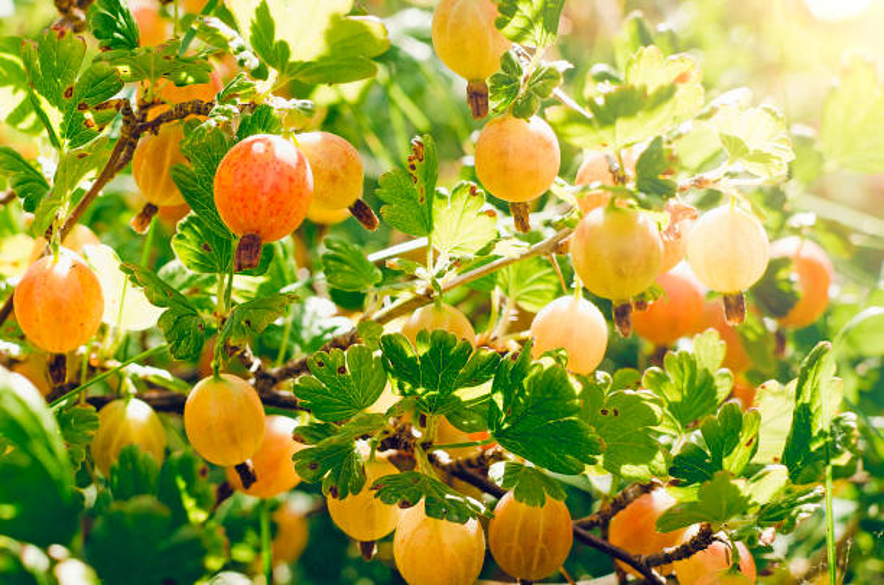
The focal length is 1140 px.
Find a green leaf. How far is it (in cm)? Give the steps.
Pixel: (634, 103)
Endpoints: (561, 137), (699, 72)
Span in pixels = √((699 - 561)² + (137 - 72)²) = 153 px
Real span ≈ 2.8 cm
Distance = focal length × real span / span in pixels = 1140 × 2.8 / 153 = 20.9 cm
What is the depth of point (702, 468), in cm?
23.3
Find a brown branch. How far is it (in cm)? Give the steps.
Pixel: (415, 304)
Endpoints: (259, 382), (571, 228)
Span in pixels = √((571 - 259)² + (382 - 228)²) = 348 px
Real span ≈ 7.8 cm
Distance = focal length × real span / span in pixels = 1140 × 7.8 / 348 = 25.6 cm
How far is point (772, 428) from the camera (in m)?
0.26
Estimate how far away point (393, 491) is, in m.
0.21
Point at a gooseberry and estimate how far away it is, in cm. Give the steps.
Pixel: (262, 192)
Endpoints: (244, 269), (275, 136)
Span in pixels = √((275 - 244)² + (269 - 136)²) = 137 px
Real span ≈ 2.5 cm
Distance = focal length × real span / span in pixels = 1140 × 2.5 / 137 = 20.8 cm
